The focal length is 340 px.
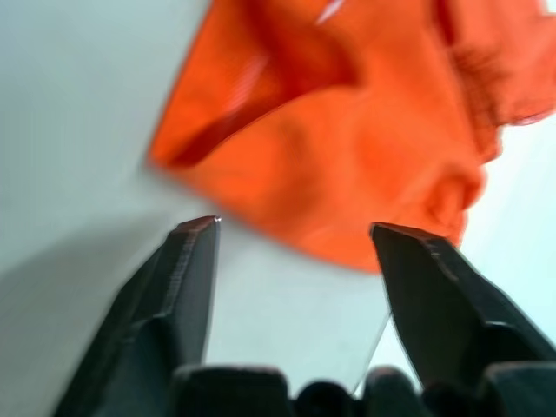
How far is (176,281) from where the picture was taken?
6.4 cm

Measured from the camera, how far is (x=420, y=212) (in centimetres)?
25.6

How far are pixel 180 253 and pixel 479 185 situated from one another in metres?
0.263

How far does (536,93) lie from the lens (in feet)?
0.852

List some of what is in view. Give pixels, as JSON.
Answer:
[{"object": "shorts", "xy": [347, 148]}]

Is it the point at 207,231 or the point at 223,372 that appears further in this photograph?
the point at 207,231

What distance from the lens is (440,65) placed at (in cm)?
17.7

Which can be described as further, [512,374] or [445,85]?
[445,85]

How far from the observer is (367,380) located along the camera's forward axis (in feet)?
0.210

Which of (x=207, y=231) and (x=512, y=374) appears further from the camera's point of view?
(x=207, y=231)

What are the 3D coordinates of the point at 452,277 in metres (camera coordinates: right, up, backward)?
(0.035, -0.014, -0.067)

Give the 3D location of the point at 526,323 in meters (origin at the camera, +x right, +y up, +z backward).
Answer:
(0.046, -0.021, -0.061)

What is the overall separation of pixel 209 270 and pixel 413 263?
49mm

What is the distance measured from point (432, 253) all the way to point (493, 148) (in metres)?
0.297

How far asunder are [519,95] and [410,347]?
25.6cm

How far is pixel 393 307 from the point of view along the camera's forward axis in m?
0.093

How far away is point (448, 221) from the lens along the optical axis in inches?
10.95

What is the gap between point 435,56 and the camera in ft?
0.565
